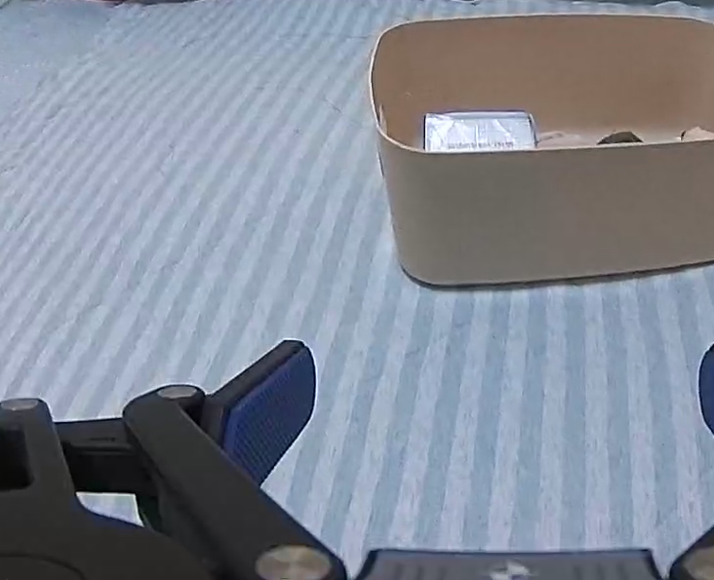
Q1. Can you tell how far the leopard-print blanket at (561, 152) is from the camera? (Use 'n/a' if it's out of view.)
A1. n/a

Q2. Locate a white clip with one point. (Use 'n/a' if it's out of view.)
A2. n/a

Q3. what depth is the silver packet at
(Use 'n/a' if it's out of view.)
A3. 0.426 m

